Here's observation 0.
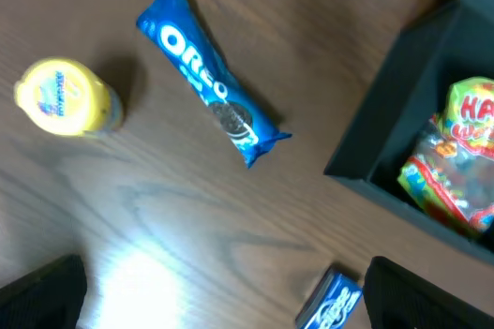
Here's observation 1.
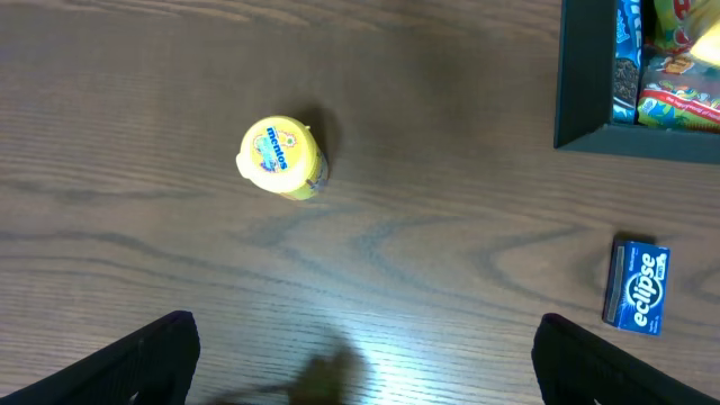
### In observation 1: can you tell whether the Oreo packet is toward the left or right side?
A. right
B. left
A.

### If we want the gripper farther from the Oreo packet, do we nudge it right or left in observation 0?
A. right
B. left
A.

